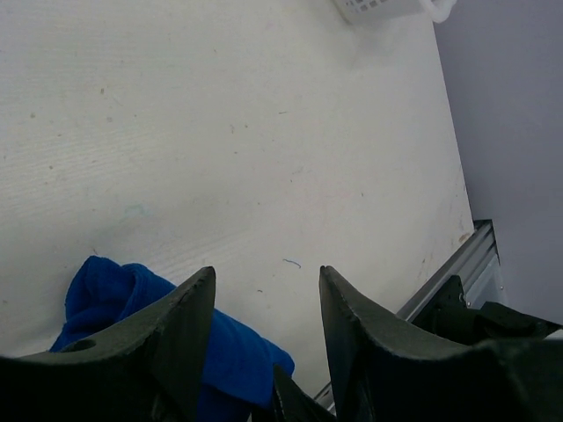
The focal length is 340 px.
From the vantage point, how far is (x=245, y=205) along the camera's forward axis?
29.6cm

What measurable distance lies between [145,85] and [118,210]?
92 mm

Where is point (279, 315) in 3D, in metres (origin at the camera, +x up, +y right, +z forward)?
(-0.092, -0.007, 0.313)

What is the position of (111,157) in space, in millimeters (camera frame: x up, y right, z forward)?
(37, -117, 226)

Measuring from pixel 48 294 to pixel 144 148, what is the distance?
0.110 metres

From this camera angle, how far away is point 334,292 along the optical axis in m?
0.109

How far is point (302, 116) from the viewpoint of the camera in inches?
13.68

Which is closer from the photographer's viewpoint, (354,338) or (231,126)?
(354,338)

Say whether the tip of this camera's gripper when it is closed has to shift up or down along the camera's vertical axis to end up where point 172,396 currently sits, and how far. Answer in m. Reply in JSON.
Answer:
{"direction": "down", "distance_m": 0.022}

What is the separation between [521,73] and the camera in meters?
0.554

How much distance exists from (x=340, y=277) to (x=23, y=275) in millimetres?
181

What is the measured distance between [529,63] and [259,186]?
52.2 cm

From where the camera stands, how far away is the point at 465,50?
1.948ft

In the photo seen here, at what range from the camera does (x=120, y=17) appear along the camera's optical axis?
0.234 metres

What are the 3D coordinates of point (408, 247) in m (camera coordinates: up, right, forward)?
(-0.046, 0.167, 0.472)

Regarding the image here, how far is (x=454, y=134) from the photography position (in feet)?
1.964

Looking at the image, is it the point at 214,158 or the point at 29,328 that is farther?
the point at 214,158

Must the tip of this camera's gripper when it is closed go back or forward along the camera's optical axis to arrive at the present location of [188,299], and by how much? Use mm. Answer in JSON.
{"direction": "back", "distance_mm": 45}

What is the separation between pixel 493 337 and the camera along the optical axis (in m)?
0.404

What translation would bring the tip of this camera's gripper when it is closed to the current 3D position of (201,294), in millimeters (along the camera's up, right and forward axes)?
(-3, -21, -31)

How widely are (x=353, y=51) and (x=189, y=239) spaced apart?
0.307m

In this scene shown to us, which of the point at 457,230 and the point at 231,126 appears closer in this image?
the point at 231,126

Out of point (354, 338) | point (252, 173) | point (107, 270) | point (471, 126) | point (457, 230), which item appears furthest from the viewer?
point (471, 126)

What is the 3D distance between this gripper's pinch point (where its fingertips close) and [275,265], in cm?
16.6

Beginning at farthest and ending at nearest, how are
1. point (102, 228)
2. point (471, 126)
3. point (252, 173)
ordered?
point (471, 126) > point (252, 173) > point (102, 228)

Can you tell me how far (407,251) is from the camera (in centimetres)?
46.9

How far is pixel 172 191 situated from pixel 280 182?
4.16 inches
